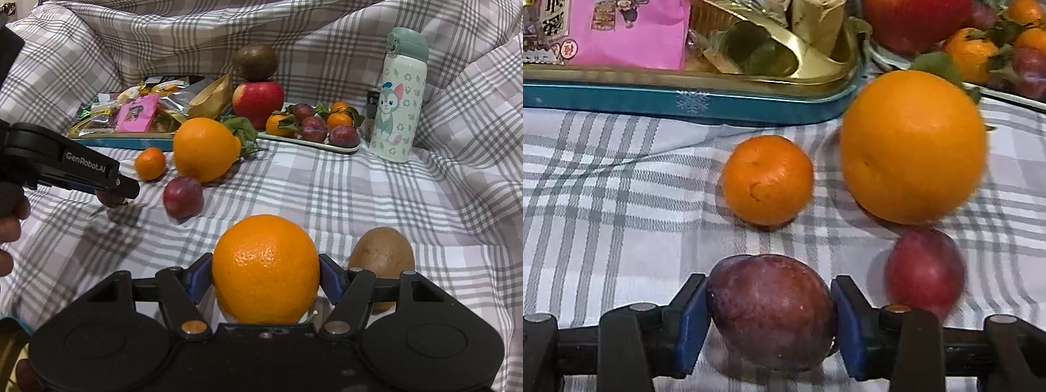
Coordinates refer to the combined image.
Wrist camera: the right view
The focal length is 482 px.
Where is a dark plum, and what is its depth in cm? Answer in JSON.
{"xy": [771, 312], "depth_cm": 12.9}
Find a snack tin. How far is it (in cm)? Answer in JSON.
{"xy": [614, 88], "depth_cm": 22.6}
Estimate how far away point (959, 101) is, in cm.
19.9
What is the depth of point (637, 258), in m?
0.193
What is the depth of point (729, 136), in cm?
24.1
